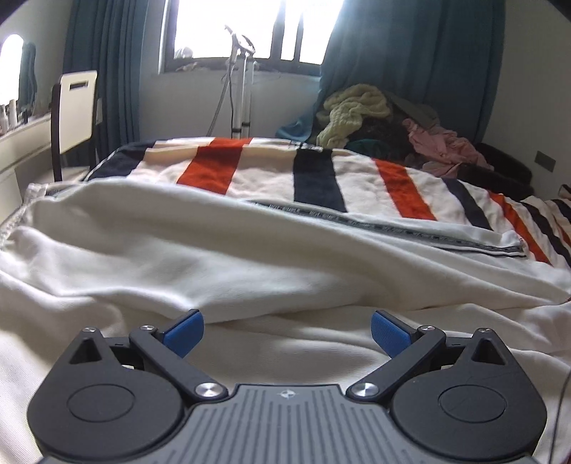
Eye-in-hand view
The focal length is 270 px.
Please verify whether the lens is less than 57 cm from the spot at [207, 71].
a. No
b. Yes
a.
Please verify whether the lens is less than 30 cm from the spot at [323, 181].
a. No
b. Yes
a.
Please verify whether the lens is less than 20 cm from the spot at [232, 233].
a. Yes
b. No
b.
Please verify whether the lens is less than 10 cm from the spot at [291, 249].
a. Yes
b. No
b.
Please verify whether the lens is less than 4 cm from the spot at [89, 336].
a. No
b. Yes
a.
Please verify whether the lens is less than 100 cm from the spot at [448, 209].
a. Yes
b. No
a.
